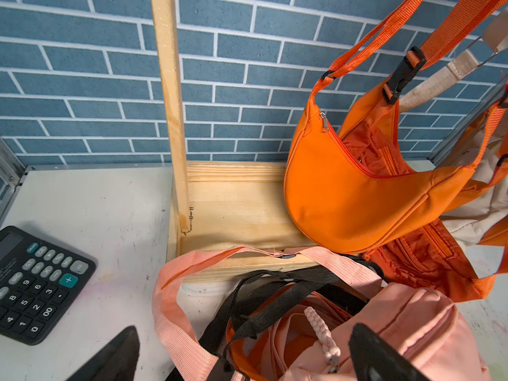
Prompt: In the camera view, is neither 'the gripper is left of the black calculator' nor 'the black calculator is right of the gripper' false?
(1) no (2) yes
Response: (1)

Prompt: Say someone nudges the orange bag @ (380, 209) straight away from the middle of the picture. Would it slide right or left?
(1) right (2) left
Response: (1)

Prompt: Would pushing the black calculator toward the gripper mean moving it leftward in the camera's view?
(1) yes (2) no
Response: (2)

